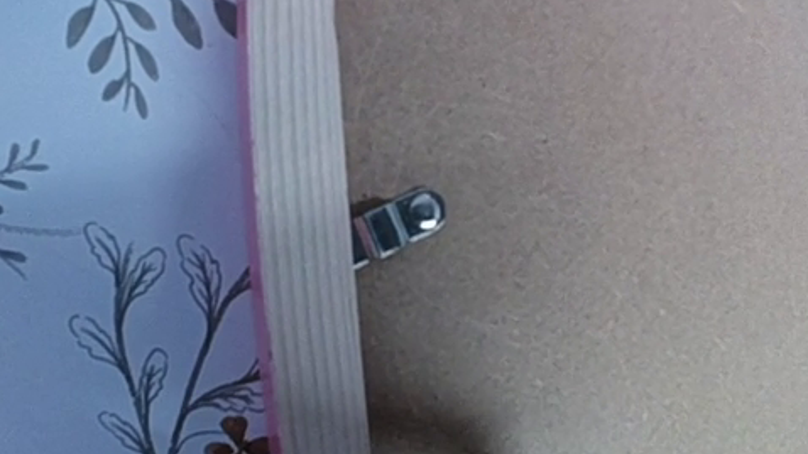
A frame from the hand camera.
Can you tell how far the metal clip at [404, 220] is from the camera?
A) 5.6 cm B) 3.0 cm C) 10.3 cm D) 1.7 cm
C
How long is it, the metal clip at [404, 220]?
1.9 cm
